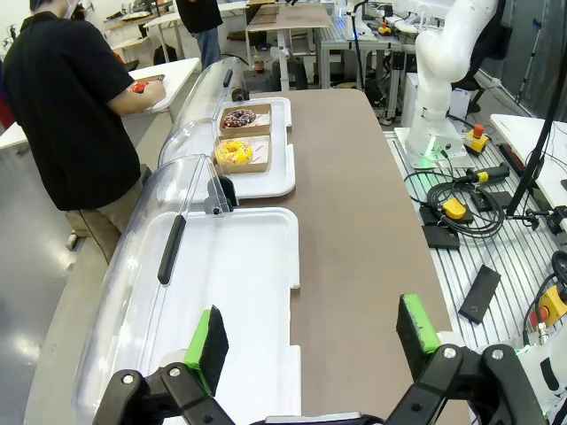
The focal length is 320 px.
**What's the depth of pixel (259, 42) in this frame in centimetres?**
274.3 cm

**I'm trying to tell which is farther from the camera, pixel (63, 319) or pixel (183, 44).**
pixel (183, 44)

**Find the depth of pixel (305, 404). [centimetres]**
39.2 cm

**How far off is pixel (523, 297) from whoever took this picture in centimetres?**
60.7 cm

